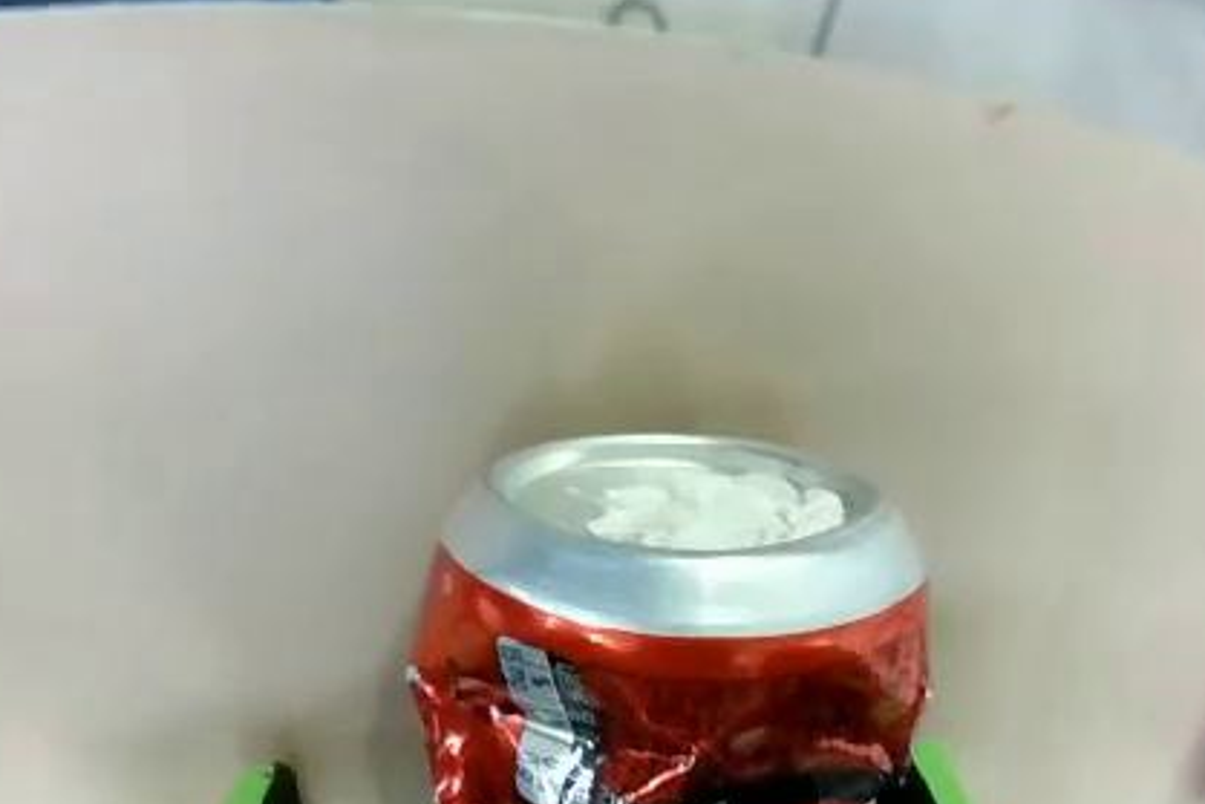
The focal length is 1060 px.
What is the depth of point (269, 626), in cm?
13.9
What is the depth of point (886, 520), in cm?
10.8
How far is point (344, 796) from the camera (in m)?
0.15
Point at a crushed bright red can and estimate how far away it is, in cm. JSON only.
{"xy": [667, 664], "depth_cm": 10.0}
